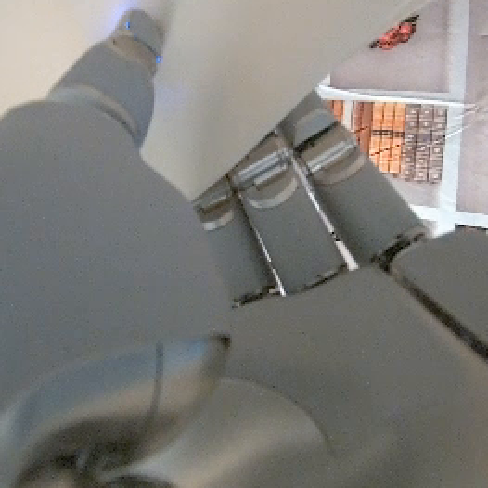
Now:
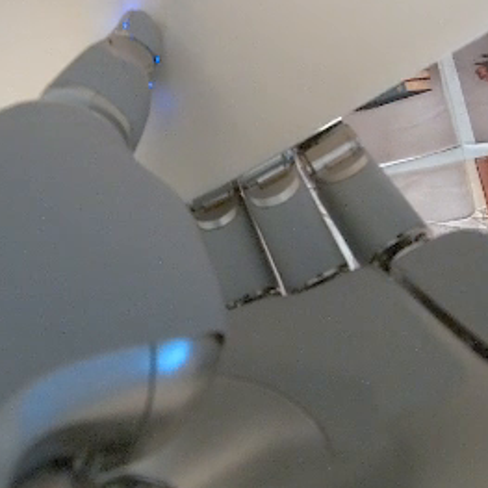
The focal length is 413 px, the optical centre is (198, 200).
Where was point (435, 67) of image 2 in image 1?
hidden
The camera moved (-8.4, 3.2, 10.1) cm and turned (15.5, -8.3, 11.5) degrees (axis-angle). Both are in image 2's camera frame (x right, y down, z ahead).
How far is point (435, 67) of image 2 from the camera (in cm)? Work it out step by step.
Match in image 1: hidden, so can't triangulate
Depth by eye ≈ 59.3 cm
